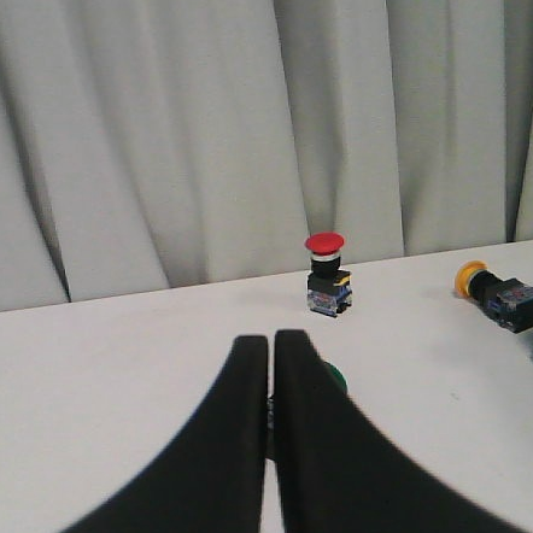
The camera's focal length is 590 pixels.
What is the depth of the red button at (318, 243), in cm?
54.5
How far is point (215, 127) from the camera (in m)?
0.606
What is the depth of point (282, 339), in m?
0.114
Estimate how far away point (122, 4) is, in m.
0.576
